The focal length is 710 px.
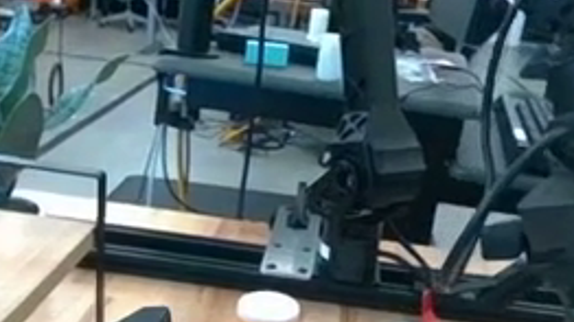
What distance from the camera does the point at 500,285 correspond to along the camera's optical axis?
0.644 metres

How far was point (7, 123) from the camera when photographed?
54.9 cm

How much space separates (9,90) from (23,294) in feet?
0.907

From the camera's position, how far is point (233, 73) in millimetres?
991

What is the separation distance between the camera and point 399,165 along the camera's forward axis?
0.631 m

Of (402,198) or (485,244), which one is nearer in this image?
(485,244)

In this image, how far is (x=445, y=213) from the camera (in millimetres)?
974

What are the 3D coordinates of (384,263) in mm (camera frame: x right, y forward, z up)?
(97, 696, -103)

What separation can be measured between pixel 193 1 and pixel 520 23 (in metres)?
0.546

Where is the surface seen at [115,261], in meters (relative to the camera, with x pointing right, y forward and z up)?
(-0.163, 0.676, -0.097)

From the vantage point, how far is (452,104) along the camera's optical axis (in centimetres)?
93.9

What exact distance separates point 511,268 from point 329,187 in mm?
188

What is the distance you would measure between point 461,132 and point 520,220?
0.468 meters

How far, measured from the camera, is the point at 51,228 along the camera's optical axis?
404 millimetres

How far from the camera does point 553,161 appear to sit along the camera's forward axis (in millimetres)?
467

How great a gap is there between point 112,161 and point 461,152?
253.0cm

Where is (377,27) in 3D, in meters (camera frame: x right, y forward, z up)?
(0.081, 0.633, 0.116)

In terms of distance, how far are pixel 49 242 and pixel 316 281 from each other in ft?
1.073

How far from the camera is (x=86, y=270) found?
26.26 inches

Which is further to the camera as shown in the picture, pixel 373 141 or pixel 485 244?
pixel 373 141
